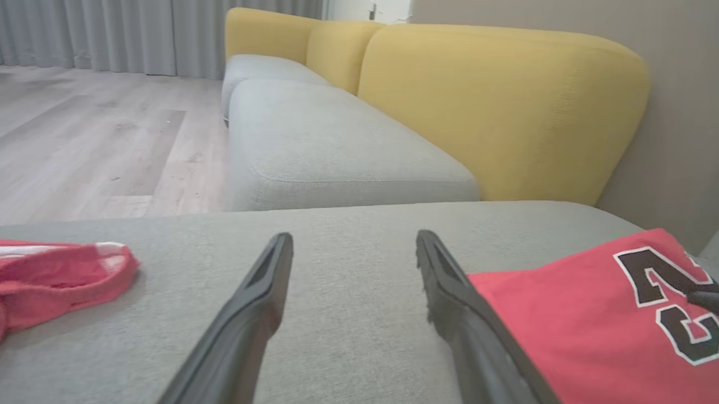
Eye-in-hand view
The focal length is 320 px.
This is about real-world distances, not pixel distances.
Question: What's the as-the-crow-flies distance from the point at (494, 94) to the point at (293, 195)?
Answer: 0.57 m

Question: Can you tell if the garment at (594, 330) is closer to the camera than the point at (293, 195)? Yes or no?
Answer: yes

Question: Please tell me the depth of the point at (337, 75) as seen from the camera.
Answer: 1.89 m

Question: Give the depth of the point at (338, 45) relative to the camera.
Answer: 1.91 m

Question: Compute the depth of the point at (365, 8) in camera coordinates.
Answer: 2.37 m

